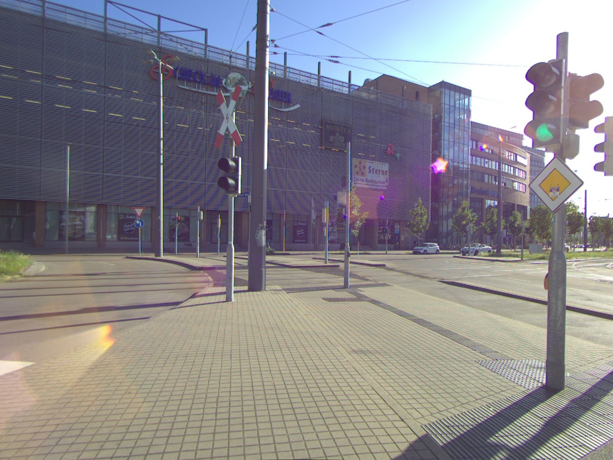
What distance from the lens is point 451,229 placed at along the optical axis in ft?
233

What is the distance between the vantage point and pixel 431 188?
2850 inches

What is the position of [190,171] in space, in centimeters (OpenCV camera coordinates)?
(-1347, -657, 4406)

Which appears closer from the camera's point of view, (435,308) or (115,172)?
(435,308)

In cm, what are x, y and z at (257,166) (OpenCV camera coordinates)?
(-130, -162, 1004)

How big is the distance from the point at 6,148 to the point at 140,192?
12.1m

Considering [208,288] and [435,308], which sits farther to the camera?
[208,288]

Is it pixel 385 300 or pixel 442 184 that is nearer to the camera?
pixel 385 300

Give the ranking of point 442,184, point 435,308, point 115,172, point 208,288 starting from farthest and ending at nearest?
point 442,184 > point 115,172 > point 208,288 > point 435,308

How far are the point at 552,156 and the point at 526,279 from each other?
14.2 meters

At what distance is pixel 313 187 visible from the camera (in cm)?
5282

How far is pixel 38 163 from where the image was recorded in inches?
1450

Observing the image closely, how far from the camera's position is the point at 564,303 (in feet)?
29.8

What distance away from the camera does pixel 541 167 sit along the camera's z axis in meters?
4.03

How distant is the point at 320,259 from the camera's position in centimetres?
2272

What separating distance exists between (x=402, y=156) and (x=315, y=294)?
55.9m

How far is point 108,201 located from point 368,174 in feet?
116

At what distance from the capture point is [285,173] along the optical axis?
164 feet

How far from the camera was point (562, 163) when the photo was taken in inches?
164

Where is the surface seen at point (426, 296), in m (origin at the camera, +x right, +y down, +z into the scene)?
(3.20, 1.69, 10.00)

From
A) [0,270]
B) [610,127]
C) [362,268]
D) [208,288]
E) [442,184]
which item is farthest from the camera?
[442,184]

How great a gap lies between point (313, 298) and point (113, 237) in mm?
37896

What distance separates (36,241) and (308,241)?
29.9 m
